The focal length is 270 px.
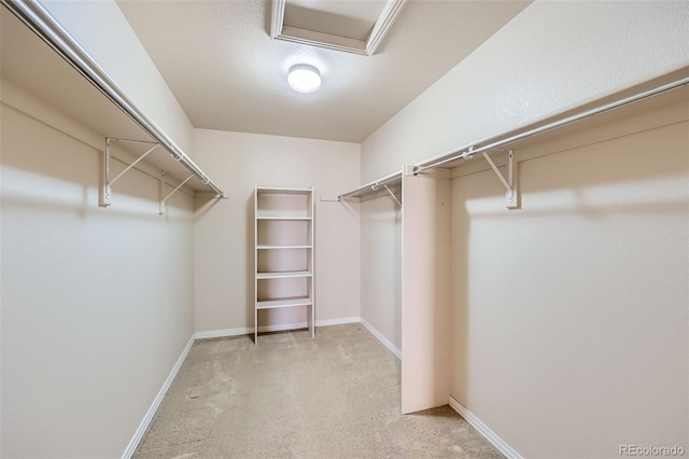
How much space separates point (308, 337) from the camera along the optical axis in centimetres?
324

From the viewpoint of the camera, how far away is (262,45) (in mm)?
1738

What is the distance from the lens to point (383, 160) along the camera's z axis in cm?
310

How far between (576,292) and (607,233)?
0.29 metres

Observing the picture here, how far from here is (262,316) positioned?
11.3 feet

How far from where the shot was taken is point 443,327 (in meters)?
2.01

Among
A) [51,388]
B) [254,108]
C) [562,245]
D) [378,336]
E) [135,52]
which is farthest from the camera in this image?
[378,336]

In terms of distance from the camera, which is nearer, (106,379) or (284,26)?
(106,379)

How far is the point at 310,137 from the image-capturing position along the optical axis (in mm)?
3533

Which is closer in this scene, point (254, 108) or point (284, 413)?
point (284, 413)

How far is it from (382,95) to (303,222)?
181 centimetres

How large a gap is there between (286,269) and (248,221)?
777 millimetres

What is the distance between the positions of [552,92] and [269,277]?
113 inches

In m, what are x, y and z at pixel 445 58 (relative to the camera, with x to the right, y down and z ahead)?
(0.69, -1.17, 1.87)

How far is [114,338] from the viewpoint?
143 cm

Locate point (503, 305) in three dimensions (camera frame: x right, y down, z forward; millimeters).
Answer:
(934, 446, 1609)

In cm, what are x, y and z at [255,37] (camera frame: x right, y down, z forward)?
(-54, -117, 166)

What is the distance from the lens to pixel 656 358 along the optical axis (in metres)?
1.00

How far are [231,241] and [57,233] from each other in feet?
7.47

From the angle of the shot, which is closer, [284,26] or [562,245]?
[562,245]

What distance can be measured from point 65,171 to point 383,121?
8.61ft

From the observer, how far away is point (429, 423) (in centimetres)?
184

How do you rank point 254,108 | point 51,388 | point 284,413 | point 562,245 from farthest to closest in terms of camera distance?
point 254,108
point 284,413
point 562,245
point 51,388
